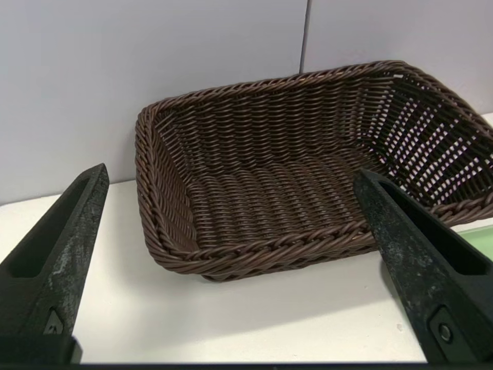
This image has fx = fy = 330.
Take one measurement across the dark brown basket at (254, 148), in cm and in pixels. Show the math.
Real size ≈ 19.0 cm
Edges: (316, 72), (348, 256)
Size in the image = √((348 - 316)² + (256 - 72)²) = 187 px
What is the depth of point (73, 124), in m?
0.357
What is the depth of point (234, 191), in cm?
37.3
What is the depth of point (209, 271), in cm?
22.2
